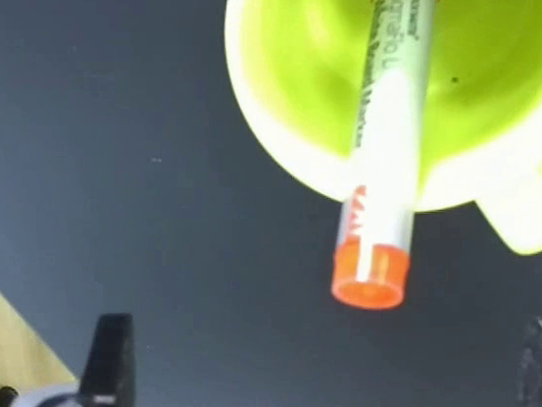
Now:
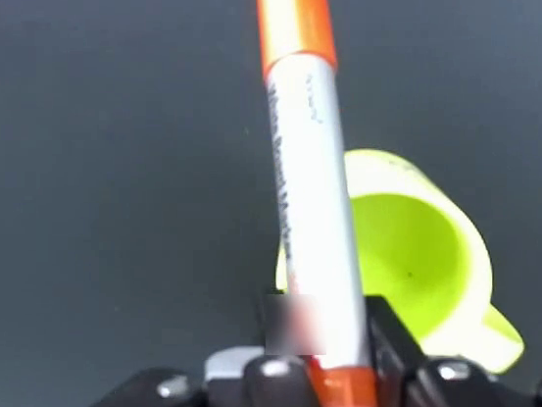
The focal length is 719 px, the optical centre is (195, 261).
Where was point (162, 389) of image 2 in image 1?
on the gripper
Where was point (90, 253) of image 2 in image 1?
out of view
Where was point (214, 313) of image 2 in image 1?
[167, 37]
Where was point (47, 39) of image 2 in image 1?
out of view
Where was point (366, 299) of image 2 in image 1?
moved
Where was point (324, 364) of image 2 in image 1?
moved
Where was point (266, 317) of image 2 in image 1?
on the gripper
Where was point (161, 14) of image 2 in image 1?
out of view
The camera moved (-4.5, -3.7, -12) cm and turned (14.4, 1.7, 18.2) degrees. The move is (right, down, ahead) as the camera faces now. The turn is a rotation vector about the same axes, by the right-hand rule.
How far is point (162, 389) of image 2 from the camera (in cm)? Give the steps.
In image 1: it moves with the camera, so can't triangulate
Depth by eye ≈ 11.8 cm
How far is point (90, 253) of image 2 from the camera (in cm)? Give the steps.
In image 1: out of view, so can't triangulate
Depth by eye ≈ 41.1 cm
